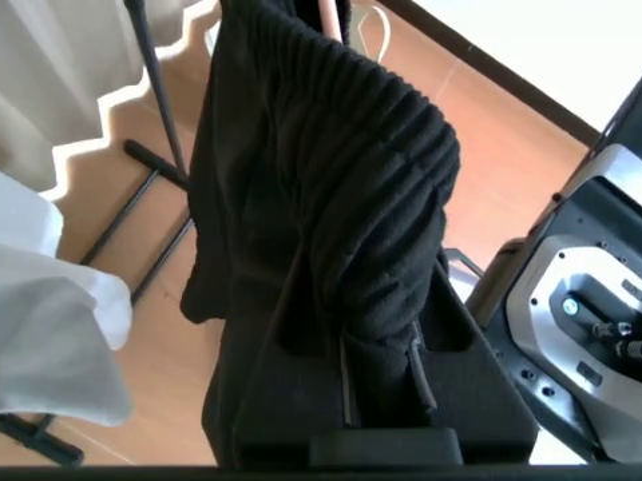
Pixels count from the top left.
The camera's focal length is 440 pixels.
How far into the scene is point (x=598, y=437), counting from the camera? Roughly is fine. 17 in
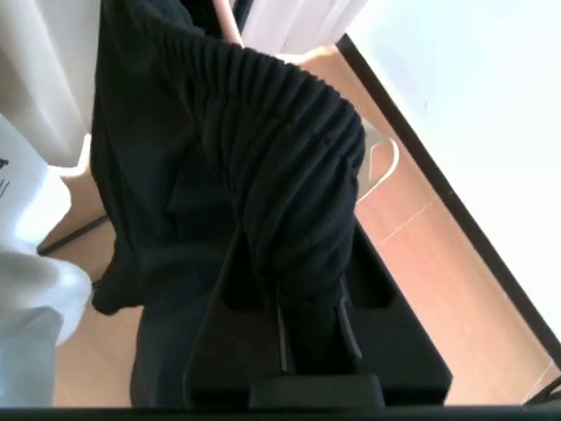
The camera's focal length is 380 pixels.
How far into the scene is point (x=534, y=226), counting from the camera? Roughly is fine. 55 in
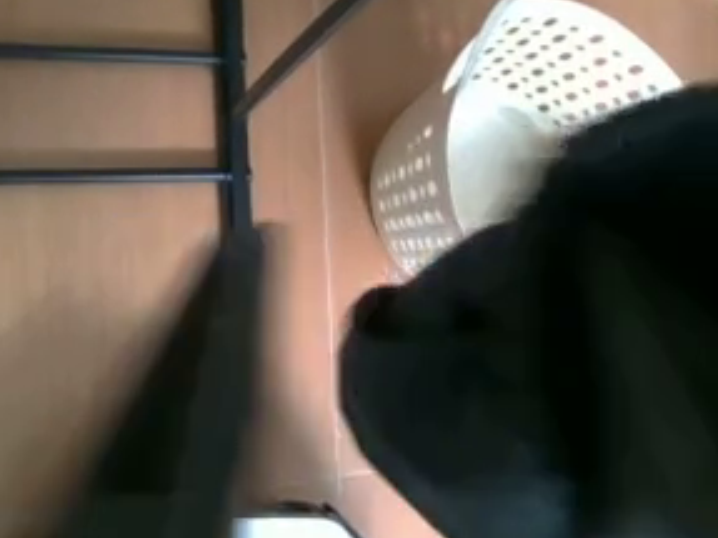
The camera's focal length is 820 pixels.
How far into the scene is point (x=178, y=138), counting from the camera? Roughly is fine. 44 in
